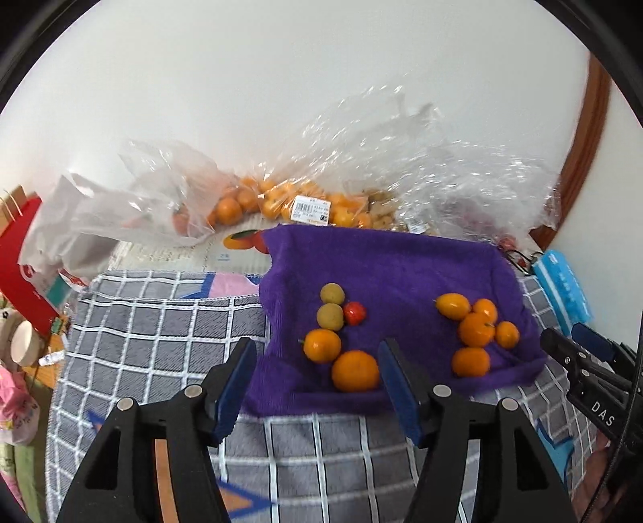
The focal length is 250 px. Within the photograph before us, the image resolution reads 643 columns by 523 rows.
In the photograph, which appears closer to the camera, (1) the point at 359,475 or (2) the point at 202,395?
(2) the point at 202,395

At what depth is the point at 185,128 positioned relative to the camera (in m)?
0.31

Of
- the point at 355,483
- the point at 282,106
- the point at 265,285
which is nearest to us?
the point at 355,483

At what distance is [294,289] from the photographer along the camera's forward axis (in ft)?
0.82

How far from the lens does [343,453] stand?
0.17m

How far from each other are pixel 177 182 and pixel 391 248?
0.27m

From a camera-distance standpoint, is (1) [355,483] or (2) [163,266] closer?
(1) [355,483]

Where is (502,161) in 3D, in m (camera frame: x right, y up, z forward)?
(0.253, 0.162, 0.239)

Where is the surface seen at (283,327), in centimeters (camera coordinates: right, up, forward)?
(-3.0, -4.2, 21.1)

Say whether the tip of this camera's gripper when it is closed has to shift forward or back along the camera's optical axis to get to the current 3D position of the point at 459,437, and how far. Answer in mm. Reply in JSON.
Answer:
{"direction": "back", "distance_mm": 79}

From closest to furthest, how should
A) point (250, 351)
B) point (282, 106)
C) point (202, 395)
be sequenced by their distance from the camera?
point (202, 395)
point (250, 351)
point (282, 106)

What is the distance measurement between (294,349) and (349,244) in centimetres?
15.5

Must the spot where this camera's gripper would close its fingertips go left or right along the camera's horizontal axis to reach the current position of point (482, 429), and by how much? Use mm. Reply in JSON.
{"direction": "right", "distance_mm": 56}

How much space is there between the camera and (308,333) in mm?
218

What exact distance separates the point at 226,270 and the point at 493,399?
13.94 inches

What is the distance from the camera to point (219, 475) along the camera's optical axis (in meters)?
0.14

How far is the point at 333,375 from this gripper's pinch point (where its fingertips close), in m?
0.08

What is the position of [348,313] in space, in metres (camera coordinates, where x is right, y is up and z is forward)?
(0.031, -0.033, 0.243)

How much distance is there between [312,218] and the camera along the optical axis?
1.118ft

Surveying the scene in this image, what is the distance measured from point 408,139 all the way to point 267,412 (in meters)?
0.39

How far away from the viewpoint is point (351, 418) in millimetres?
194

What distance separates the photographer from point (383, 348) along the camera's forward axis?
0.10 m

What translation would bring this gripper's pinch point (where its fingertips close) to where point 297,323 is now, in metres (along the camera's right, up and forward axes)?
(-0.018, -0.007, 0.102)

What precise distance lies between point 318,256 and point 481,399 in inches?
10.15

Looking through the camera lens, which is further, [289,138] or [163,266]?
[289,138]

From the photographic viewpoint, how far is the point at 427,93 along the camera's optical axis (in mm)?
287

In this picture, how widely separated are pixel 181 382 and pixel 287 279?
149mm
